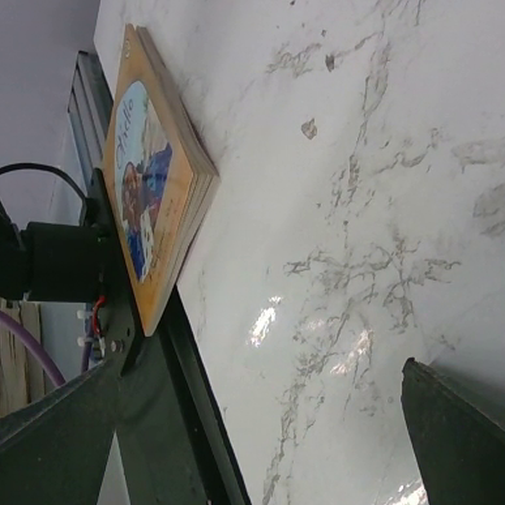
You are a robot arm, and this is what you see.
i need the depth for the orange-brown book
roughly 31.8 centimetres
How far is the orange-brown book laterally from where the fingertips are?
6.5 centimetres to the left
